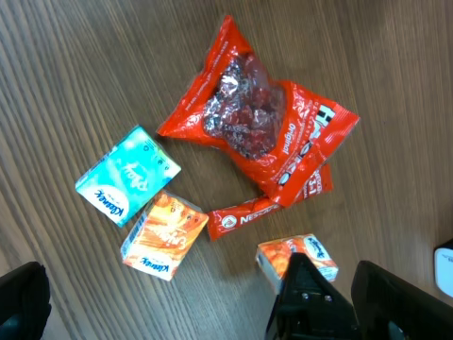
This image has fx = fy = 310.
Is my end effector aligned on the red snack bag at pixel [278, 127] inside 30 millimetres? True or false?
False.
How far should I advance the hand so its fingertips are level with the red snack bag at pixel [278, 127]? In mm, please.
190 millimetres.
